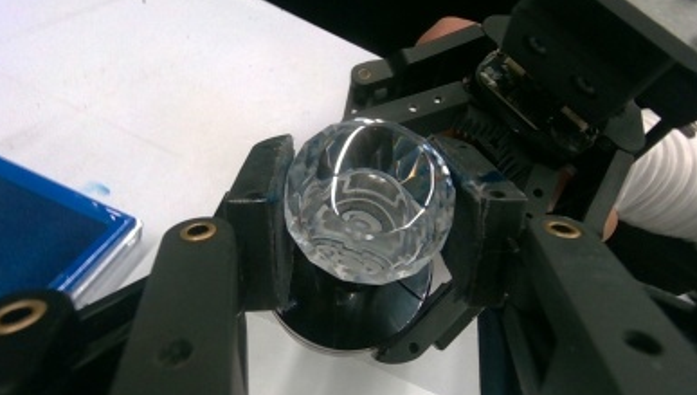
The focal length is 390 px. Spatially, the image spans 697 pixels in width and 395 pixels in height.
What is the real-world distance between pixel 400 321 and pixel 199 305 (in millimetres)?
74

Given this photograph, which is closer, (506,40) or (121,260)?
(506,40)

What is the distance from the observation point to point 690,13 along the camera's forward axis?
0.091 metres

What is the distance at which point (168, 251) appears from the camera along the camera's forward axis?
7.0 centimetres

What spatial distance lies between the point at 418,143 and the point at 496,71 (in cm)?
7.2

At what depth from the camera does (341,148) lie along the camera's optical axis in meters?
0.093

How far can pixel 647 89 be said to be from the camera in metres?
0.115

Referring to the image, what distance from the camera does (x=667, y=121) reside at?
0.392ft

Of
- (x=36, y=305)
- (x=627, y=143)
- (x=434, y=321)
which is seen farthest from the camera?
(x=627, y=143)

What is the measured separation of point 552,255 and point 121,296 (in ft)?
0.255

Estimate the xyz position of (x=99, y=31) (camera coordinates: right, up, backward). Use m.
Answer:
(-0.186, 0.124, -0.285)

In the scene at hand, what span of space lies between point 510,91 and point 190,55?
0.263m

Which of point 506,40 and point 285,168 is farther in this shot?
point 506,40

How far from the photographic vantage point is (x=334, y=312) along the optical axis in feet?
0.383

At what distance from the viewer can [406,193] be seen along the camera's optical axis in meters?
0.091

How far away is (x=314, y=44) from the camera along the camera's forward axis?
1.356 ft

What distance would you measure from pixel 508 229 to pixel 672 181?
0.264 meters

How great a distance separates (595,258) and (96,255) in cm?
17.6

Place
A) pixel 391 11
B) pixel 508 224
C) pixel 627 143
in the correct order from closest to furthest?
pixel 508 224 → pixel 627 143 → pixel 391 11

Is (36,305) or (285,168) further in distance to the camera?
(285,168)

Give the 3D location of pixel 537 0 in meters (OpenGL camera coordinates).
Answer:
(0.052, 0.054, -0.108)

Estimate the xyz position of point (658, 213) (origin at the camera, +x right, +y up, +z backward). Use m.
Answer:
(0.226, -0.012, -0.288)

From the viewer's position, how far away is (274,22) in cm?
41.1
